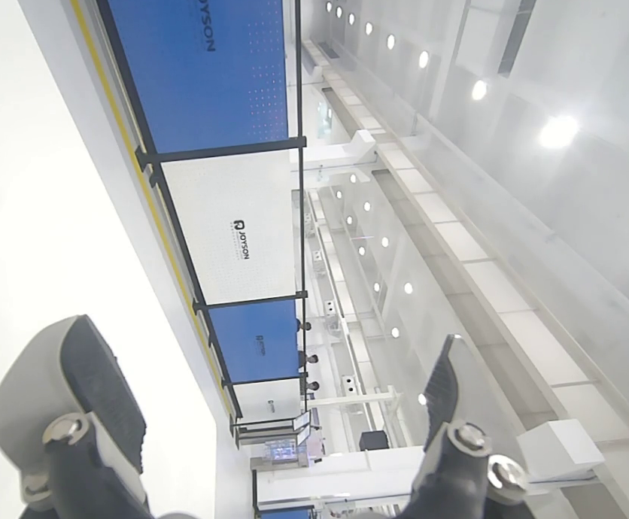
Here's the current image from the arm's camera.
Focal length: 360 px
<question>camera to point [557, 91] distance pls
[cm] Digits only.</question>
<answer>400.2</answer>
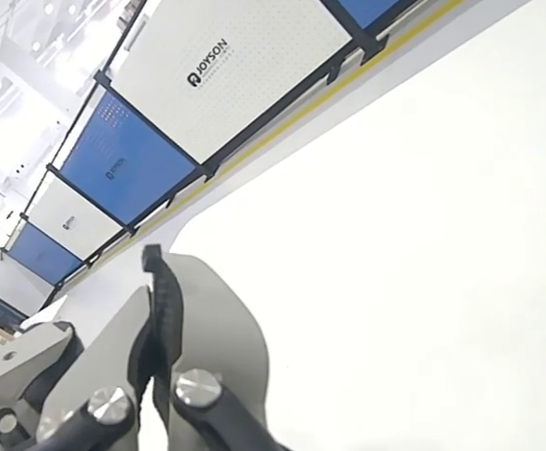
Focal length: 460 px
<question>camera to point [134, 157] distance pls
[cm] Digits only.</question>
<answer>344.7</answer>
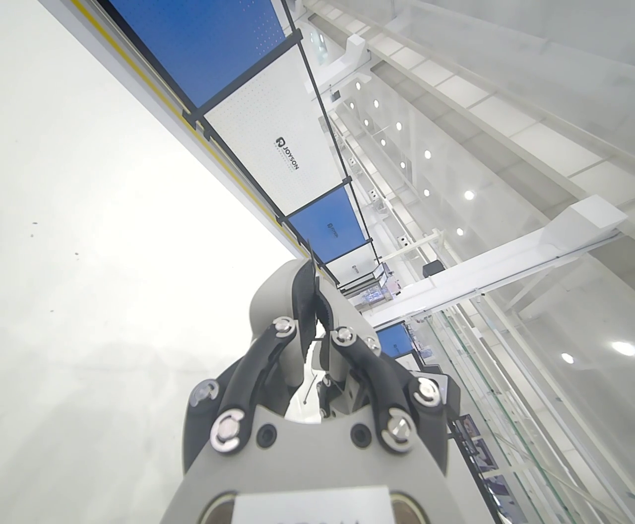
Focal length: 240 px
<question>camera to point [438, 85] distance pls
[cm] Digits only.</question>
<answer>395.5</answer>
